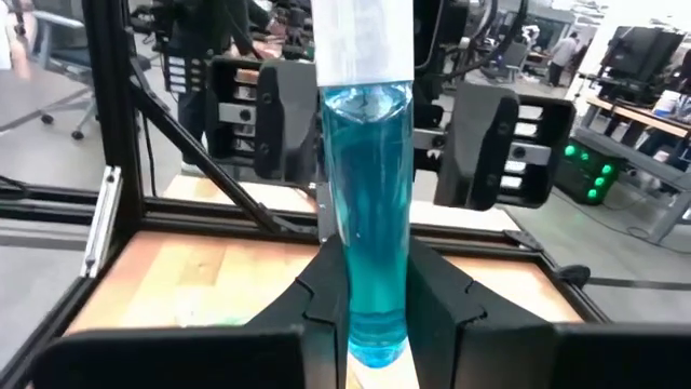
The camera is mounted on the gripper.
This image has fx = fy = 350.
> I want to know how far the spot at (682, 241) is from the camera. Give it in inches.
about 114.4in
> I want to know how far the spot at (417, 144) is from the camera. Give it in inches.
about 7.2in
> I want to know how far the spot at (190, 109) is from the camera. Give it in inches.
about 71.9in
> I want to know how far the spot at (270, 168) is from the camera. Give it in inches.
about 6.9in
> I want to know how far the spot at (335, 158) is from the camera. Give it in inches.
about 3.2in
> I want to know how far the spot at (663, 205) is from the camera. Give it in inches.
about 123.5in
